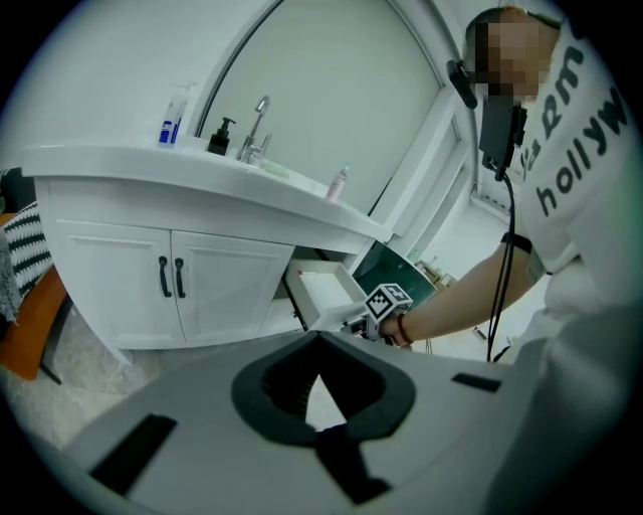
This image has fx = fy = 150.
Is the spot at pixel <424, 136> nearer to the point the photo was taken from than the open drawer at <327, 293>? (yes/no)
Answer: No
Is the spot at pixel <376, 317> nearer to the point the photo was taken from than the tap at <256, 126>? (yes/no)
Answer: Yes
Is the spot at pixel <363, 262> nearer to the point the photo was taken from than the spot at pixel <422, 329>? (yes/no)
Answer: No
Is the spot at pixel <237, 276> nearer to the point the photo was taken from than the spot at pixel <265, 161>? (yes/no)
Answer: Yes
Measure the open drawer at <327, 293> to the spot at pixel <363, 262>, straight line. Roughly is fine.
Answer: Around 75cm
